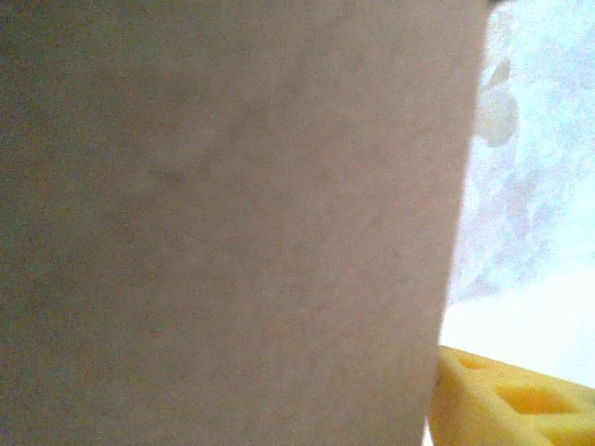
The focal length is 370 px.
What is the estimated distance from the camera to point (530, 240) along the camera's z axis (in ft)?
0.65

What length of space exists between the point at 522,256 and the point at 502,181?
0.151 ft

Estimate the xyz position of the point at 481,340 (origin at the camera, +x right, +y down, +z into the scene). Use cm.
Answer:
(11.2, 7.0, 22.2)

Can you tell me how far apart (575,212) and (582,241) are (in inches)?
0.70

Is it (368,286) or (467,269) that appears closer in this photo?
(368,286)

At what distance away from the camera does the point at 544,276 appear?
0.20 meters

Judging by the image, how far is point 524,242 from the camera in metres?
0.20

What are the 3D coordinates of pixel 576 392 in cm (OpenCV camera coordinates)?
(5.1, 3.0, 6.6)

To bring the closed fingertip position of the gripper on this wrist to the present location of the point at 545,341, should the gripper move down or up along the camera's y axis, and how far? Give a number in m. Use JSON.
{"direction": "down", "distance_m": 0.034}

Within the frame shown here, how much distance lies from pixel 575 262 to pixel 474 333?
0.221 ft

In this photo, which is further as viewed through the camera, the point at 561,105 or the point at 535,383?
the point at 561,105

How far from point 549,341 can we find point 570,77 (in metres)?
0.15

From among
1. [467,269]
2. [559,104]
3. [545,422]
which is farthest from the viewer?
[467,269]

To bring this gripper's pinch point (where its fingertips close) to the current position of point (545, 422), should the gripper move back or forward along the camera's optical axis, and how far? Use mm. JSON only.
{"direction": "back", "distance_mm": 35}

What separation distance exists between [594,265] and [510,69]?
117mm

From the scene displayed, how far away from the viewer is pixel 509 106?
0.574ft

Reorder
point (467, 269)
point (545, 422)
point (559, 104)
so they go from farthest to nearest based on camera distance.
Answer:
point (467, 269) → point (559, 104) → point (545, 422)

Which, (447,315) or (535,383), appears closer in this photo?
(535,383)

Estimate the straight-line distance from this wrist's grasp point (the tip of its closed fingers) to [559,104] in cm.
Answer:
17.4

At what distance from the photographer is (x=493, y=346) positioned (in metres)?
0.22

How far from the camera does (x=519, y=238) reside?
19.7cm

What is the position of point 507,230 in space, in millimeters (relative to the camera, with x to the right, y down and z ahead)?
(113, 2, 197)

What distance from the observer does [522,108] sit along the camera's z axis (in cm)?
17.5

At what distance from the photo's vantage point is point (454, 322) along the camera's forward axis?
220 mm

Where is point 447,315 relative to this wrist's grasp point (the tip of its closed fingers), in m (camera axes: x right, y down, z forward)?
(0.090, 0.018, 0.126)

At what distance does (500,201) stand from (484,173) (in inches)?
0.71

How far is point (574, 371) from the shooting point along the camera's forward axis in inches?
8.78
